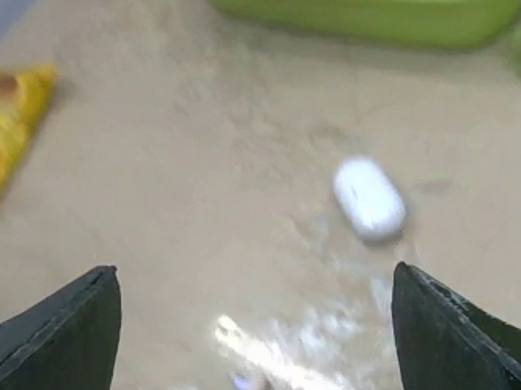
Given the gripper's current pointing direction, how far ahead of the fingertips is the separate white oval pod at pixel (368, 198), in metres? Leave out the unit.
0.200
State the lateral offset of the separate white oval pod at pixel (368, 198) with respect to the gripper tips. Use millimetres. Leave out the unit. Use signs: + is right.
+77
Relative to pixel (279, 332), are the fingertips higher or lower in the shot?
higher
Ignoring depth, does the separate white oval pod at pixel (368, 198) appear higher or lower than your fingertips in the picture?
higher
